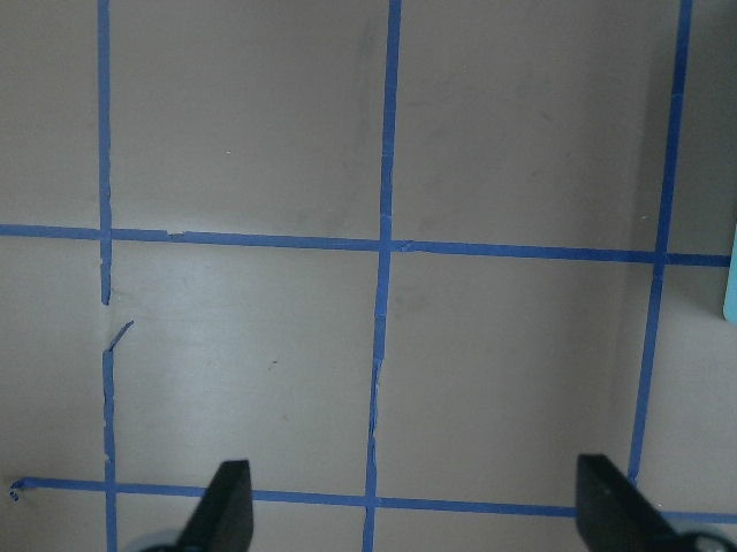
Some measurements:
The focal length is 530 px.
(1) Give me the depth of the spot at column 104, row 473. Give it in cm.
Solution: about 50.5 cm
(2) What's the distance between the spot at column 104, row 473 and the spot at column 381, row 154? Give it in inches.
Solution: about 15.6 in
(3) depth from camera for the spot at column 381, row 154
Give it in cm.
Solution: about 45.6 cm
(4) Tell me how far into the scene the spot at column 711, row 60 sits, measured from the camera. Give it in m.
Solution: about 0.438 m
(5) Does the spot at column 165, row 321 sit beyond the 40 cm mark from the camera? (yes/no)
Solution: yes
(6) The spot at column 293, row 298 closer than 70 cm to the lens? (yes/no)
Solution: yes
